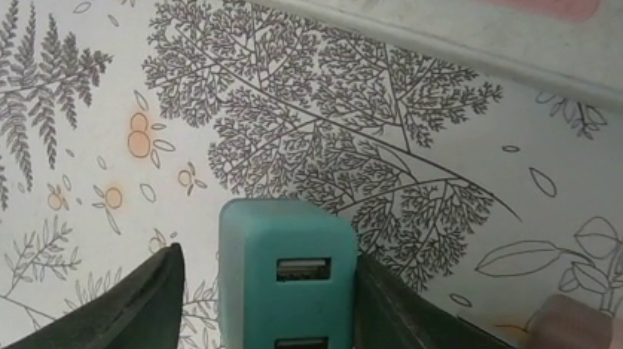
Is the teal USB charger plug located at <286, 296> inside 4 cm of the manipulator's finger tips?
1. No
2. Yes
2. Yes
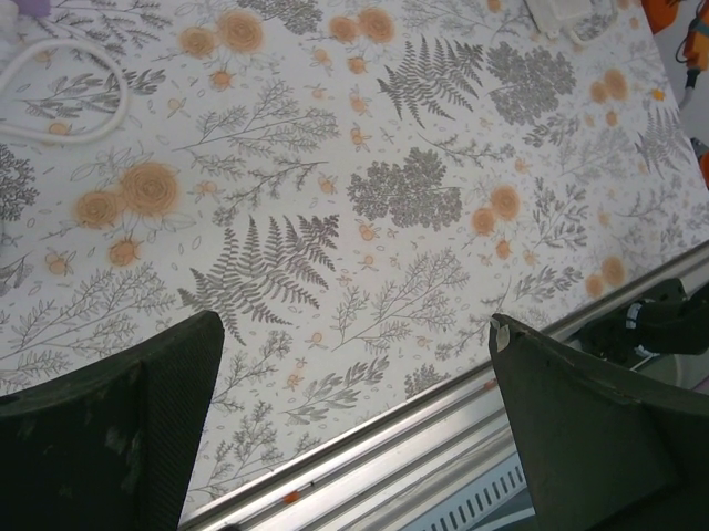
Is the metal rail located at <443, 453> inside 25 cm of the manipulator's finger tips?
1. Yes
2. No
2. No
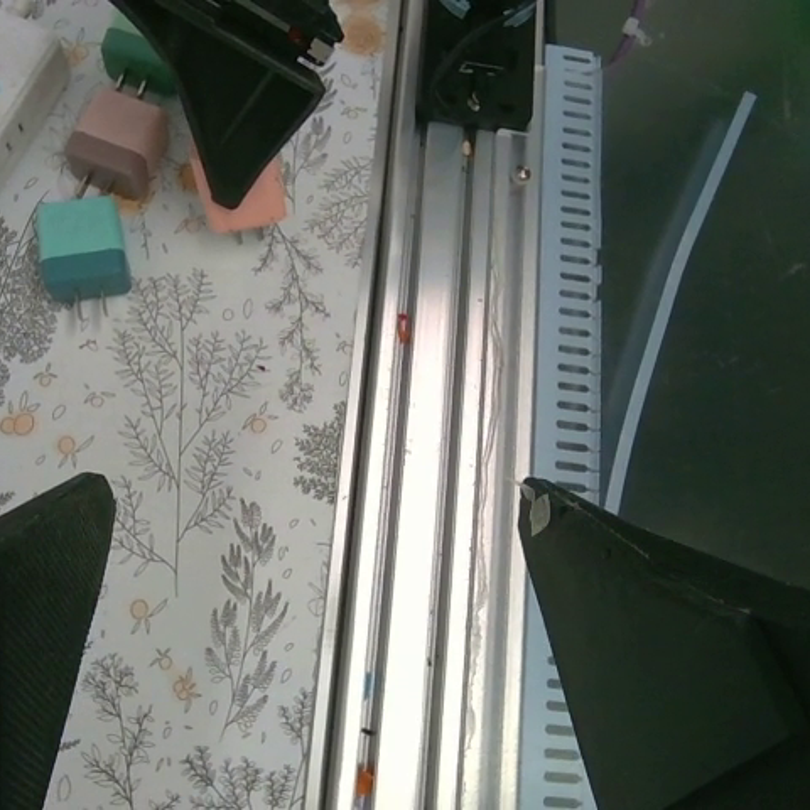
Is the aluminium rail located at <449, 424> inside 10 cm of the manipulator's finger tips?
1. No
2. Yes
1. No
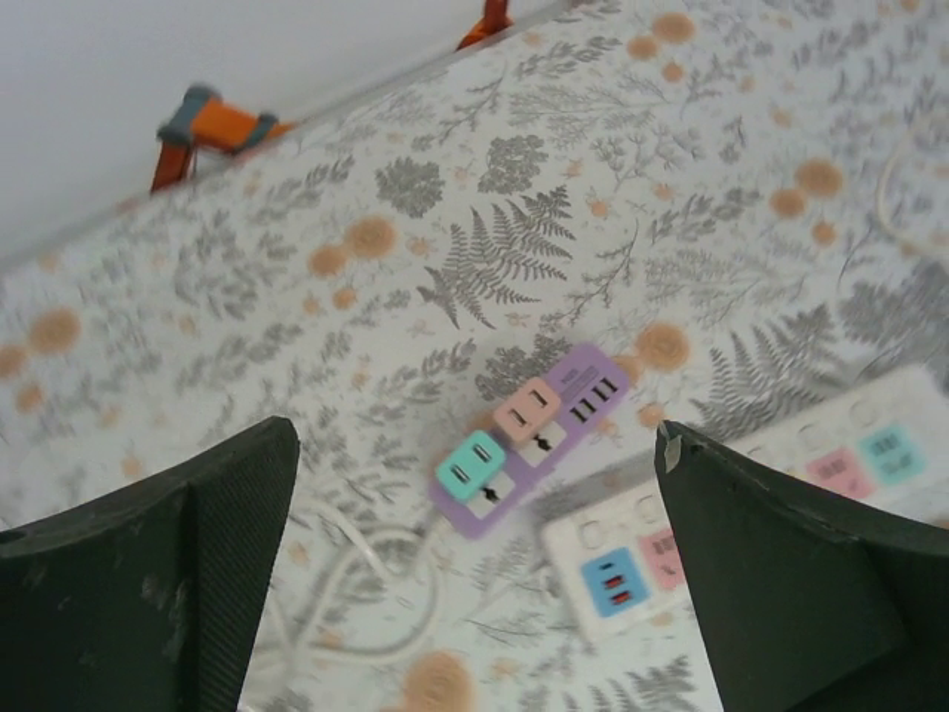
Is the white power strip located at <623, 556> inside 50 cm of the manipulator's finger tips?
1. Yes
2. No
1. Yes
